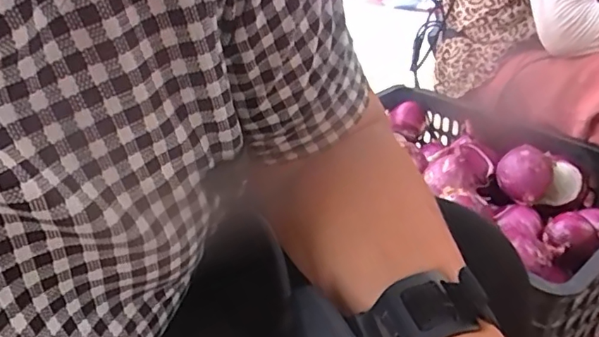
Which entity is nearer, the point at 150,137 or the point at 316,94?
the point at 150,137

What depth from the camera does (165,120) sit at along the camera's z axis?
0.24 metres

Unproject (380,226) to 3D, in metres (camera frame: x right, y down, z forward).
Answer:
(0.044, 0.032, 0.295)

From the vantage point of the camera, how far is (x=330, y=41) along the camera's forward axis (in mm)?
306

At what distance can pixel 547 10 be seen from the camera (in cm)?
78.4

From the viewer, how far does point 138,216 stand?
245 millimetres

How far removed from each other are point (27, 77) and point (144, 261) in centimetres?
10.5

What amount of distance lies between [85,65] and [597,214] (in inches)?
28.77

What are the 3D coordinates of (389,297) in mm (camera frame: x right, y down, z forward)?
(43, 62, 260)

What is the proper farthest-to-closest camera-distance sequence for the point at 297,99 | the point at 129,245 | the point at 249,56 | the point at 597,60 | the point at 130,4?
the point at 597,60, the point at 297,99, the point at 249,56, the point at 129,245, the point at 130,4

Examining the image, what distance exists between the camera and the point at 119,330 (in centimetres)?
27.7

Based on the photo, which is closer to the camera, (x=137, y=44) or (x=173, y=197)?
(x=137, y=44)

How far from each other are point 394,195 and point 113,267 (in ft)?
0.51

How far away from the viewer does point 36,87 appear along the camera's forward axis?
20.2 centimetres

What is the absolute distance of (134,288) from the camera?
10.94 inches

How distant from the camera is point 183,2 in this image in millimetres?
225

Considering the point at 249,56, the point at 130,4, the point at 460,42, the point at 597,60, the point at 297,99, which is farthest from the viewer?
the point at 460,42

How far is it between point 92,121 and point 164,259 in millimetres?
84

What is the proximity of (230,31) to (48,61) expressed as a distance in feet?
0.30

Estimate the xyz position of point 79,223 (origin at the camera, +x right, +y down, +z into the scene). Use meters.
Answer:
(-0.088, 0.022, 0.217)

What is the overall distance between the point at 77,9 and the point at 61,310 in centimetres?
13.5

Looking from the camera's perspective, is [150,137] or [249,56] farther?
[249,56]

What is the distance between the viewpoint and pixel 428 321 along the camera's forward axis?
0.24m
